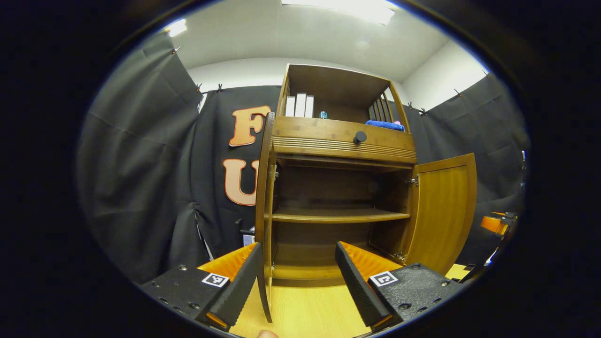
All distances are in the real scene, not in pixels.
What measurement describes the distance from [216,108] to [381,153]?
3.395 feet

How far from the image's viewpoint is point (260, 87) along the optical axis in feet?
2.963

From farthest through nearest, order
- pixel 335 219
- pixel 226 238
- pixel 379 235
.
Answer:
pixel 226 238 > pixel 379 235 > pixel 335 219

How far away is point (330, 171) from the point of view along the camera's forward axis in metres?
0.782

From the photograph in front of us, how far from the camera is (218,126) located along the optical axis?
0.835 m

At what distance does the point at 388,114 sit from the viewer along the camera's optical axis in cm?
68.6

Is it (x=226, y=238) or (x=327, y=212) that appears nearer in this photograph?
(x=327, y=212)

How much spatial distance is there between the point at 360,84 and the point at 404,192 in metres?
0.664

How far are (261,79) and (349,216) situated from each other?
5.174ft

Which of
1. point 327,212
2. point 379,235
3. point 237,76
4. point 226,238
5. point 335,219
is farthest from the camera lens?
point 237,76

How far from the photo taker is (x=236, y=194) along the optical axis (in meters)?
0.838

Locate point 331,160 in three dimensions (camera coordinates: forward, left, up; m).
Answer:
(0.468, -0.086, 0.041)

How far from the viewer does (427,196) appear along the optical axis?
1.240ft

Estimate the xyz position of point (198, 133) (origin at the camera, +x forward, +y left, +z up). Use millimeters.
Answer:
(765, 662, 274)

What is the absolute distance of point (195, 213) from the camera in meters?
0.713

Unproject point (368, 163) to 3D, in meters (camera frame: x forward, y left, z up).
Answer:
(0.476, -0.218, 0.033)

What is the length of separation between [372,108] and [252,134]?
790 millimetres

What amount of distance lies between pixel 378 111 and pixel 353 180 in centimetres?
48.6

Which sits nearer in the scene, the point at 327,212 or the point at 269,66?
the point at 327,212

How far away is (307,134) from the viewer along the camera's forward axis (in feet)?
1.531

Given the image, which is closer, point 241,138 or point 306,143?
point 306,143

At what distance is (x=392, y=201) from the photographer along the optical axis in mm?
604

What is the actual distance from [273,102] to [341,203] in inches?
31.91
